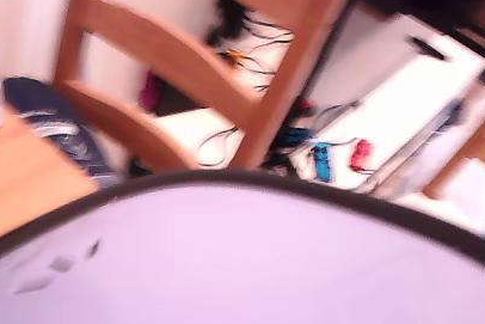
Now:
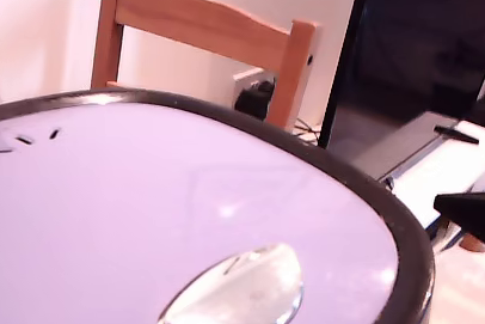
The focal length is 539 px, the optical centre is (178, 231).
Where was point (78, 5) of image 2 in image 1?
out of view
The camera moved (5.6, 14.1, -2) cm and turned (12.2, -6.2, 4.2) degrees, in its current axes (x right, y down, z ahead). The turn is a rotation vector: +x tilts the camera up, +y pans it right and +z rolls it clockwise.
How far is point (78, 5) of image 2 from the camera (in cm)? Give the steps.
Same point in image 1: out of view, so can't triangulate
Depth by eye ~ 87.0 cm
